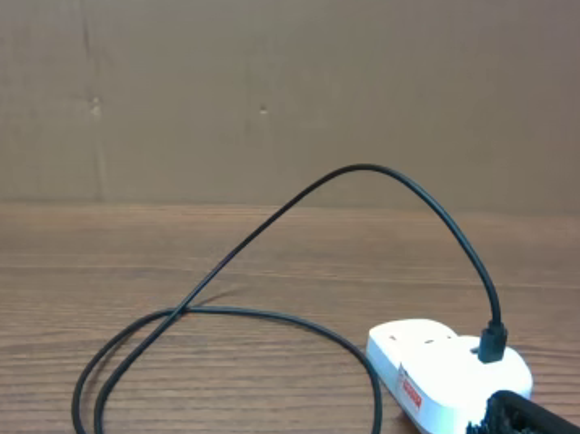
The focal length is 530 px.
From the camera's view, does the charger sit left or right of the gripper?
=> right
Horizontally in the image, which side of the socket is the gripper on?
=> left
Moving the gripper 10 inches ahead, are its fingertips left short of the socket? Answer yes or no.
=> no
